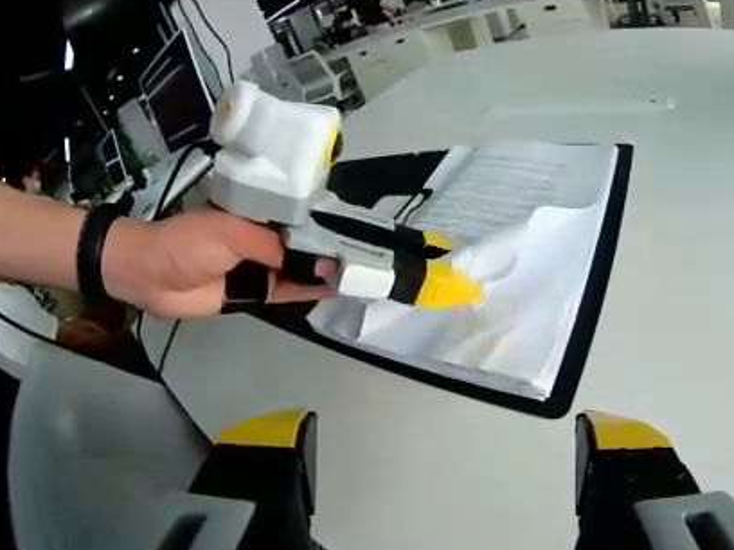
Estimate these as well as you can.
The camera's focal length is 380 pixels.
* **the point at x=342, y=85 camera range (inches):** 126.9
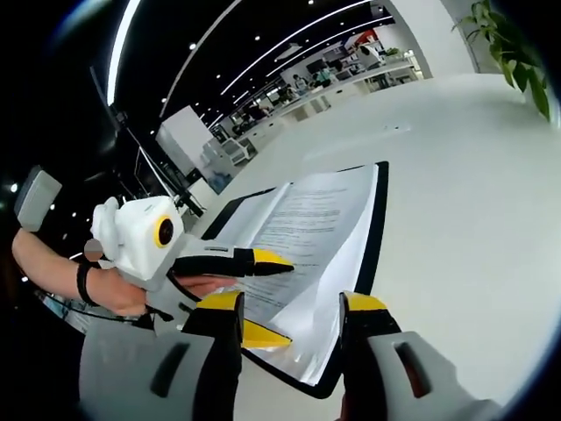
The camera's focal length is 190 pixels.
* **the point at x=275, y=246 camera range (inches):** 10.2
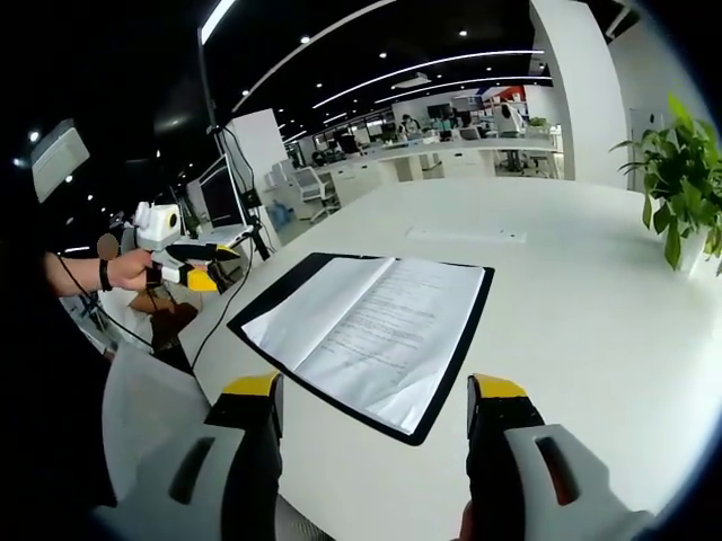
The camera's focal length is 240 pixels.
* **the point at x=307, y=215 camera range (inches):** 146.1
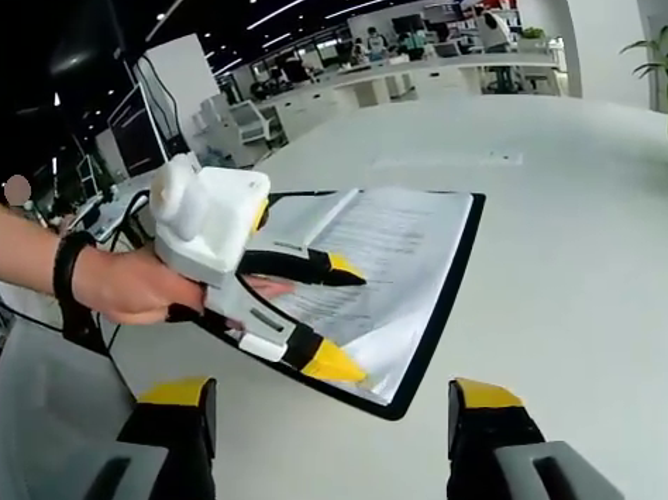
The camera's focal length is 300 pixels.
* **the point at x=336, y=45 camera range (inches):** 187.9
